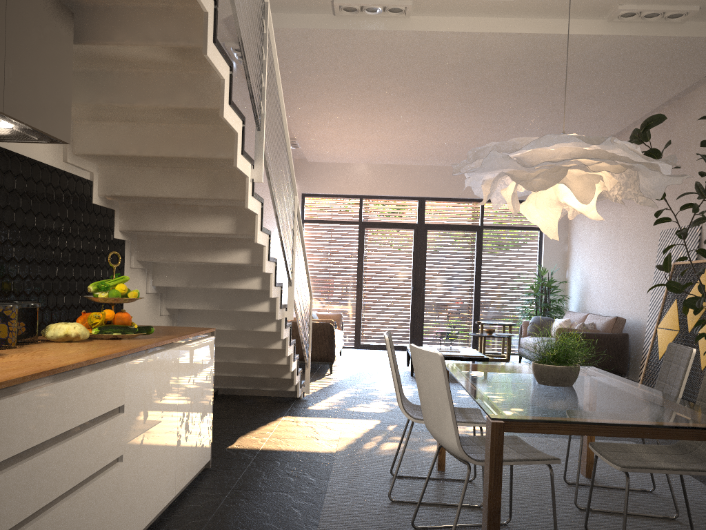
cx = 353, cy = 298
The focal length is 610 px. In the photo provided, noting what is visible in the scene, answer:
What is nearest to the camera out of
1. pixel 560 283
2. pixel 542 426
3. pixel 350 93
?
pixel 542 426

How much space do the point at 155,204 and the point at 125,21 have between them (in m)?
1.35

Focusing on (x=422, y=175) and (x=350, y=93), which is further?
(x=422, y=175)

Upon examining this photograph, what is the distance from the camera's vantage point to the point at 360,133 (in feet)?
29.3

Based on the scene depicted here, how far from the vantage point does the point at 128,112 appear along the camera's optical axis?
9.71ft

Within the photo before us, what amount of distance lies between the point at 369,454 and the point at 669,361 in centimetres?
201

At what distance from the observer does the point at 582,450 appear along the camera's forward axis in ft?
13.1

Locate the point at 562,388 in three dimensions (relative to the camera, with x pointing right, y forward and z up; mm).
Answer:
(1042, 3031, -444)

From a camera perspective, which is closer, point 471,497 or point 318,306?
point 471,497

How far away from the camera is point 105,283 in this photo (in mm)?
2930

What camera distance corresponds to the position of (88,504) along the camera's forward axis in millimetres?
2198

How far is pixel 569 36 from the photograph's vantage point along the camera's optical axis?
17.4 ft

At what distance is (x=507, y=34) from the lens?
5.31m

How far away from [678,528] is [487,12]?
4186 millimetres

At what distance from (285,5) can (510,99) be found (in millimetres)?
3055

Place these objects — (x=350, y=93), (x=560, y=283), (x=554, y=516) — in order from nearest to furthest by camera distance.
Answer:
(x=554, y=516)
(x=350, y=93)
(x=560, y=283)

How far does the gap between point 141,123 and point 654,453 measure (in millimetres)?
2987

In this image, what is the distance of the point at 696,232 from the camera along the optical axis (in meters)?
6.72

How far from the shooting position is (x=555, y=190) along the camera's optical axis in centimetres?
295

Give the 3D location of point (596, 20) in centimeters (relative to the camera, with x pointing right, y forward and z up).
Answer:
(209, 525, 239)

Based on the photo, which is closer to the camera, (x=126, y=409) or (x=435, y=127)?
(x=126, y=409)

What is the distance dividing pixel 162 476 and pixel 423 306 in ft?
29.1

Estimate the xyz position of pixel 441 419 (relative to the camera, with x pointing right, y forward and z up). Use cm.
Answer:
(38, 265, -52)
